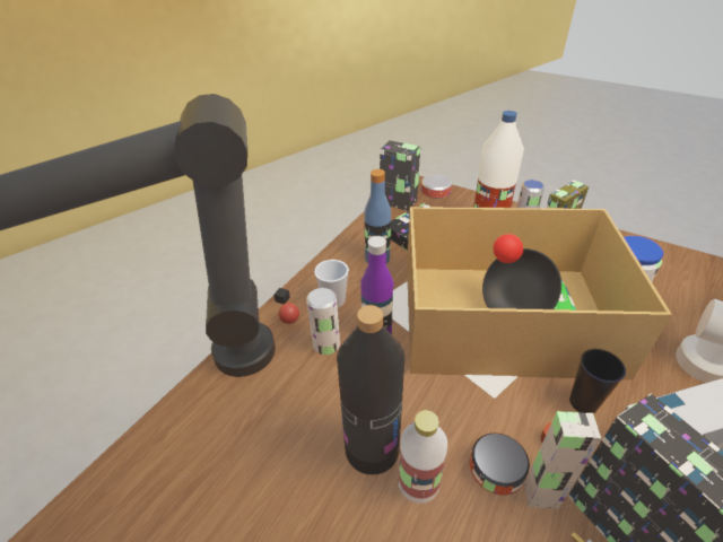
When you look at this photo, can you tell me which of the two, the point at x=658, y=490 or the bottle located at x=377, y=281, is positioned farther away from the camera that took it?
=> the bottle located at x=377, y=281
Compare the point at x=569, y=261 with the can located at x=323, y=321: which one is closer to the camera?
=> the can located at x=323, y=321
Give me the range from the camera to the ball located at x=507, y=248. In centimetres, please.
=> around 87.9 cm
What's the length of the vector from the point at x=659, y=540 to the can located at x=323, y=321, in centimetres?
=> around 55.5 cm
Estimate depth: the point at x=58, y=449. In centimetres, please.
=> around 174.4 cm
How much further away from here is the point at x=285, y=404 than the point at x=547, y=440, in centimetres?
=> around 21.1 cm
